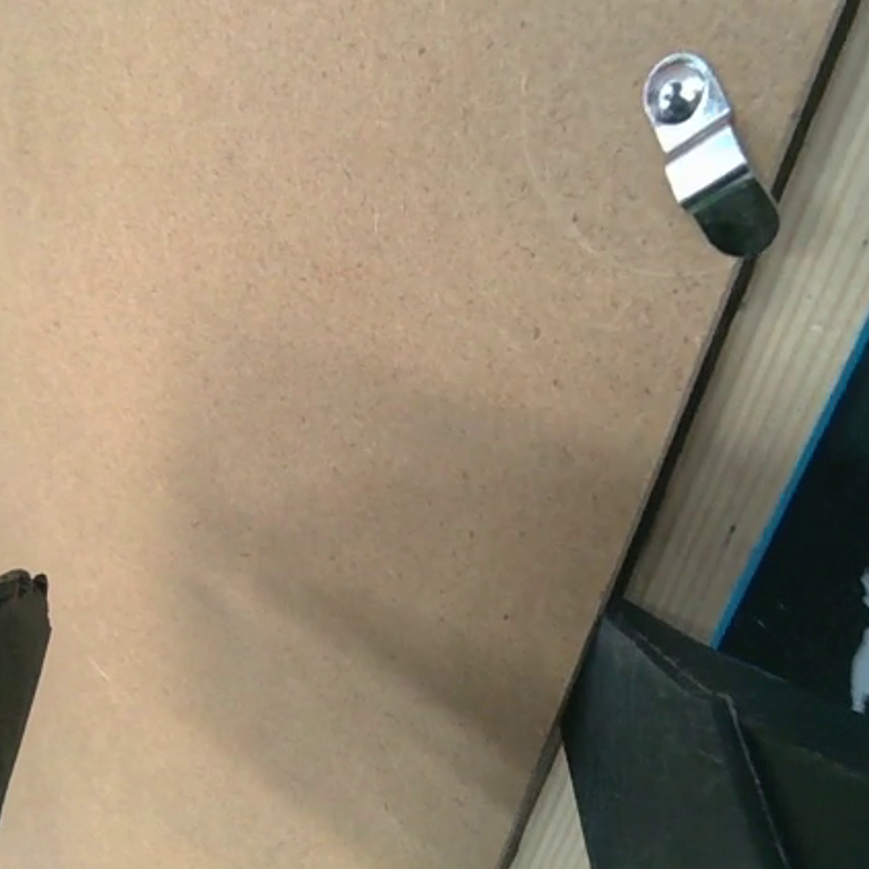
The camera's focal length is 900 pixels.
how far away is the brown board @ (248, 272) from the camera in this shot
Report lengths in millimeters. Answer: 163
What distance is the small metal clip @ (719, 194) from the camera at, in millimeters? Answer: 105
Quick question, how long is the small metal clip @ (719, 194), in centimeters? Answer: 2.7
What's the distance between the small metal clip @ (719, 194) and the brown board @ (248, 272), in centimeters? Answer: 8.5
